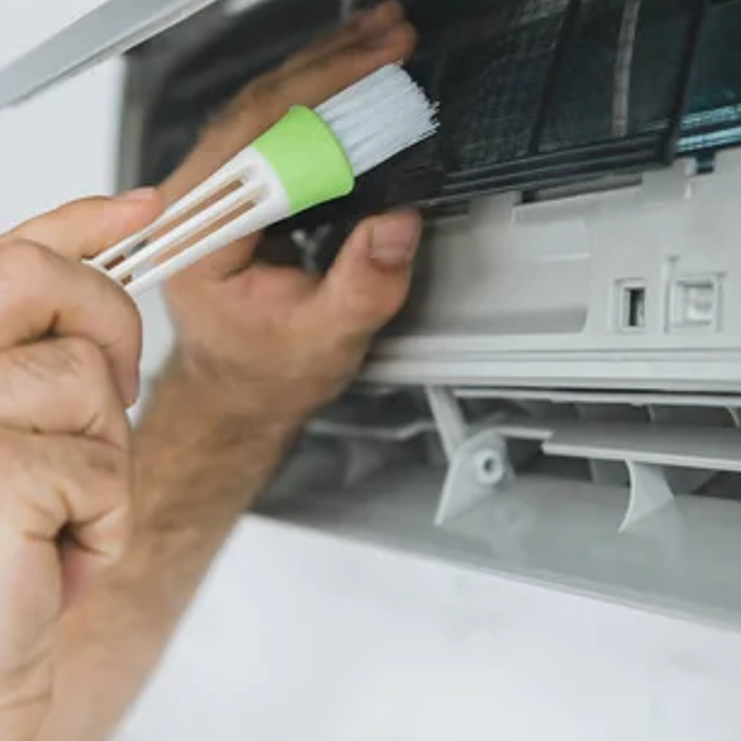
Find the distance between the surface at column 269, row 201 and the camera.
about 49.1 cm
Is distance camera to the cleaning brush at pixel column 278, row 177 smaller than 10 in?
no
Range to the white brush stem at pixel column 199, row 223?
about 50.3 cm
